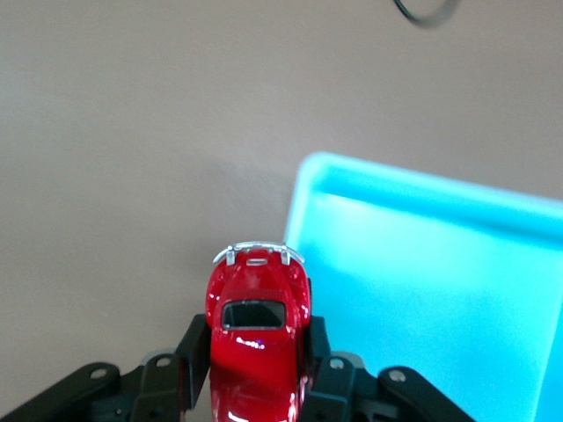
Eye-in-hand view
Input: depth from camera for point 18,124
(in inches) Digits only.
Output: 12.8
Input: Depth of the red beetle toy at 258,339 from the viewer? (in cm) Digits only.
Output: 12.5
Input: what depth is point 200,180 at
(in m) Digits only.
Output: 0.311
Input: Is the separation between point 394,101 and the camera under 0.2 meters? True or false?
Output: False.
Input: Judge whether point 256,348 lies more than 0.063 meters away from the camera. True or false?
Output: True.
